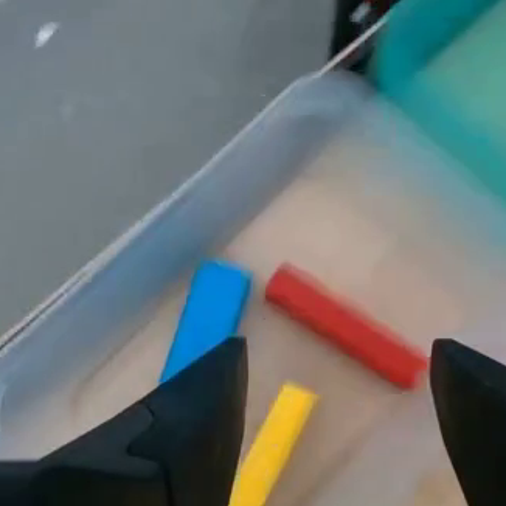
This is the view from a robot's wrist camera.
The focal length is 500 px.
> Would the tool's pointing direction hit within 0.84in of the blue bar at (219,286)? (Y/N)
N.
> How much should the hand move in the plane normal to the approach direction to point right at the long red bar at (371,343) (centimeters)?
right by 2, down by 5
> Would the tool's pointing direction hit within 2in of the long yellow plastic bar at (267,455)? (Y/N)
N.
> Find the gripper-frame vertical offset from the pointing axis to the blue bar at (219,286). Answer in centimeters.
down by 2
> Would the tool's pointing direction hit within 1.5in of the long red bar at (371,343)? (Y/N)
N.
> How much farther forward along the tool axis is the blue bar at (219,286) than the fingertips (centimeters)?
11
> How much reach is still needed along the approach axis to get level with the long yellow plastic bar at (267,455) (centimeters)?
7
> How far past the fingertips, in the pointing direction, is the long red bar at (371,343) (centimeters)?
11
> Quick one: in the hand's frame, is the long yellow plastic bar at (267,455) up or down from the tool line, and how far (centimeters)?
down by 8
